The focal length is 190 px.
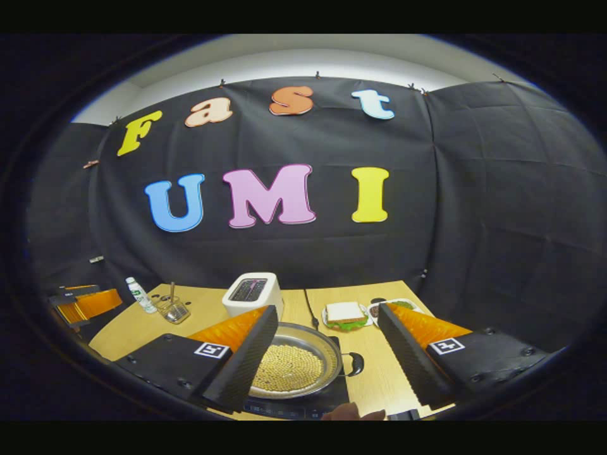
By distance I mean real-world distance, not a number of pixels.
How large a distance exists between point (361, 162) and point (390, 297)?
600mm

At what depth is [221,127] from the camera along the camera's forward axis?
0.66 m

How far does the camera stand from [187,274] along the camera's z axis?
0.81m

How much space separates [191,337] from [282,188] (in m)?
0.69

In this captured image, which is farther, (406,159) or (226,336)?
(406,159)

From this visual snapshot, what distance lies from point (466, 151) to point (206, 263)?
4.308 feet

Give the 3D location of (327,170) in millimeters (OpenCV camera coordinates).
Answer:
(86, -251, 703)

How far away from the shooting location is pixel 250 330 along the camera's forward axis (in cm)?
9.6

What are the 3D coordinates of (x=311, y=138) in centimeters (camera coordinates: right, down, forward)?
(2.0, -39.8, 67.3)

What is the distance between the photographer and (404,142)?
2.189 ft

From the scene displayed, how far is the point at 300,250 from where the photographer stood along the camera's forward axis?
0.78 meters

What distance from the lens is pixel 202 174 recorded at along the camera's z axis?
70.5 centimetres

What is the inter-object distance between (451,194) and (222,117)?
1100 mm

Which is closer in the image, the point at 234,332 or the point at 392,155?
the point at 234,332

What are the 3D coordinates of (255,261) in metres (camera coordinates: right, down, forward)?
(-0.207, 0.163, 0.794)

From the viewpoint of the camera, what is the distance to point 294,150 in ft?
2.25

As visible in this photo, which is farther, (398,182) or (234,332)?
(398,182)

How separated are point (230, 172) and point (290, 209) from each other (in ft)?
1.00

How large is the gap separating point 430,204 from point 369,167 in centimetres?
36.1

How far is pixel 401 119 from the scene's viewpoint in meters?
0.63

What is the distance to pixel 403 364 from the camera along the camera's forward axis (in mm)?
66
